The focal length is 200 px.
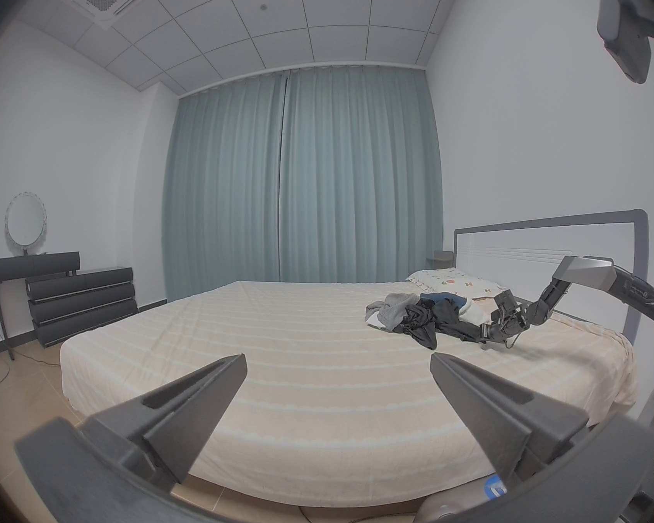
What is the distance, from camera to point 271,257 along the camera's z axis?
6.685ft

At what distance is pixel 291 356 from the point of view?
54.9cm

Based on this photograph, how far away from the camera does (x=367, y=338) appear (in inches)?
25.90

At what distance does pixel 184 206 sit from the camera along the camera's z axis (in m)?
2.09

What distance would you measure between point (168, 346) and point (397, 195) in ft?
6.76

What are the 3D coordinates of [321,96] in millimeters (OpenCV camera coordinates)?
(-75, -1843, 1855)

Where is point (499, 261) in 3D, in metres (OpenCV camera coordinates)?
(1.078, 0.002, 1.001)

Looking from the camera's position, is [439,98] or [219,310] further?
[439,98]

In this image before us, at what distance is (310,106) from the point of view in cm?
187.6

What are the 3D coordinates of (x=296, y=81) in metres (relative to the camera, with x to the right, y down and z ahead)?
(-0.379, -2.114, 1.858)

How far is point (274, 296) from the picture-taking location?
122.8 centimetres

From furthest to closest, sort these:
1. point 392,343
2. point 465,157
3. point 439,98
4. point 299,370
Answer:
point 439,98, point 465,157, point 392,343, point 299,370

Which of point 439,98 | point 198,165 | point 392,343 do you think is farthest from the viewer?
point 198,165

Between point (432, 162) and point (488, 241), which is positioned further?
point (432, 162)

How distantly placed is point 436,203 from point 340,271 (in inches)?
48.04

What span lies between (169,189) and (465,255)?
3321 millimetres

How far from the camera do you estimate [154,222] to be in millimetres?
2005

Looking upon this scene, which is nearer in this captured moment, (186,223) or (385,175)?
(385,175)

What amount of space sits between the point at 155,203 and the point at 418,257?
10.328 feet

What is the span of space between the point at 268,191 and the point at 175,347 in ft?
5.80

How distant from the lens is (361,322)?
0.80 metres

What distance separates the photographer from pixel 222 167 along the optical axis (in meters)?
2.01

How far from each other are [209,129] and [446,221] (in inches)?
115.57
